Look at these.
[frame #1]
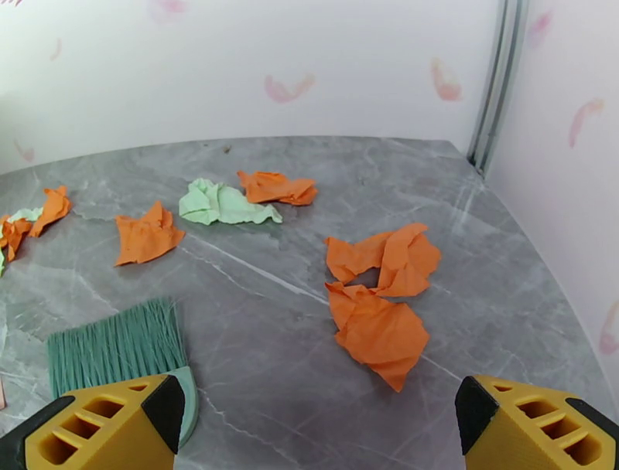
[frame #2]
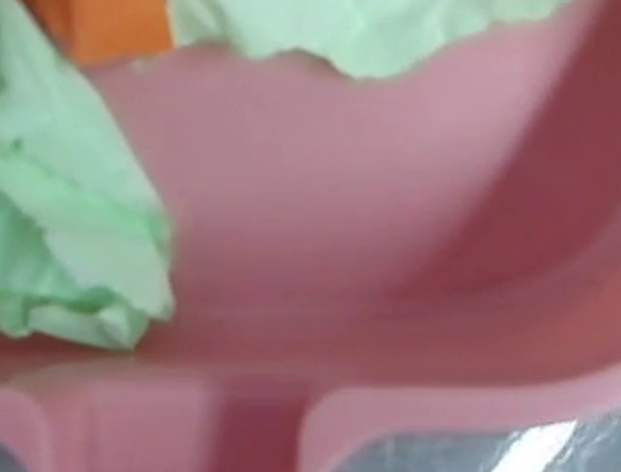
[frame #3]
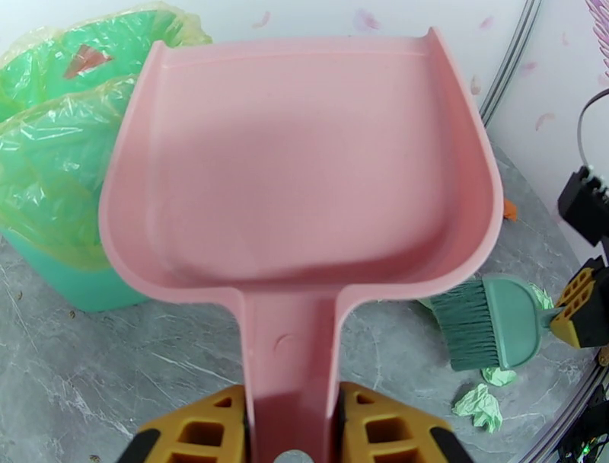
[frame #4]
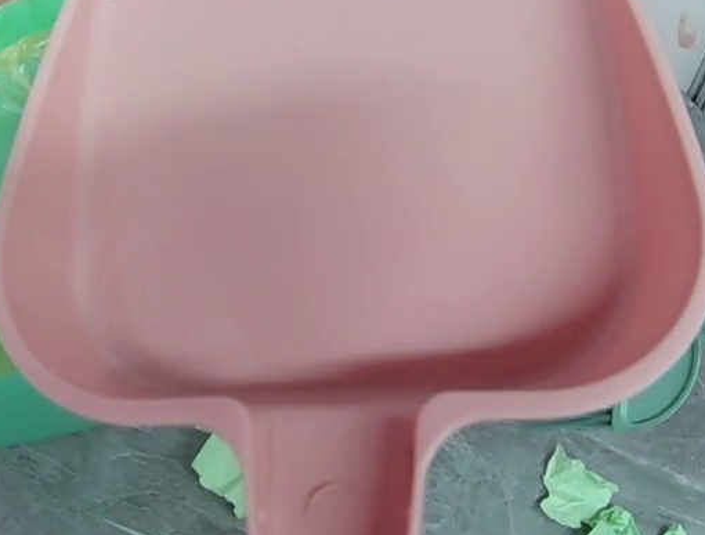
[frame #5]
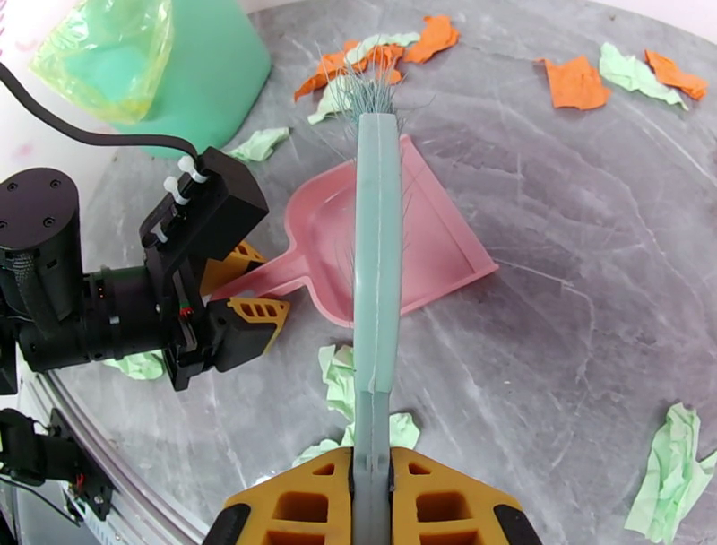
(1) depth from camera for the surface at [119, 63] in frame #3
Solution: 27.2cm.
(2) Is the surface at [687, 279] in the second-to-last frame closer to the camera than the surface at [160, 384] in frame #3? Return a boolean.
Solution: True
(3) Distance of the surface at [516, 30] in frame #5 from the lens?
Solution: 33.5cm.
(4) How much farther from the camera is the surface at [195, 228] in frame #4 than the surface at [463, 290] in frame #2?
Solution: 2.6cm.
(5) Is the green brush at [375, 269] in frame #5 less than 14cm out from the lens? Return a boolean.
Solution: True
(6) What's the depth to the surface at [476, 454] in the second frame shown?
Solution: 17.6cm.
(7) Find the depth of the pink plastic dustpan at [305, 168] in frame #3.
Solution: 12.1cm.
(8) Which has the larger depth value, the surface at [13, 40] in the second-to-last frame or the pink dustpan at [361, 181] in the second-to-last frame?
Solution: The surface at [13, 40] in the second-to-last frame.
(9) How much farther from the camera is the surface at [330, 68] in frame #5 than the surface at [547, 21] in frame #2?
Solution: 28.9cm.
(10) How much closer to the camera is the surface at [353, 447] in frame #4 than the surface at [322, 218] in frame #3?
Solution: 4.5cm.
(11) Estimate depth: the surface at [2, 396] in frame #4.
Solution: 25.2cm.
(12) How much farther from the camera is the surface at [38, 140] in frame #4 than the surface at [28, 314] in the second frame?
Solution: 2.0cm.
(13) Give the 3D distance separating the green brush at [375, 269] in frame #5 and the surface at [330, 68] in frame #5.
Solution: 39.0cm.
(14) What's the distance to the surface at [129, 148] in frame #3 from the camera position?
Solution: 10.6cm.
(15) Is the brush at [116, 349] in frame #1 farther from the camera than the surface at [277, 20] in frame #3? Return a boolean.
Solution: False
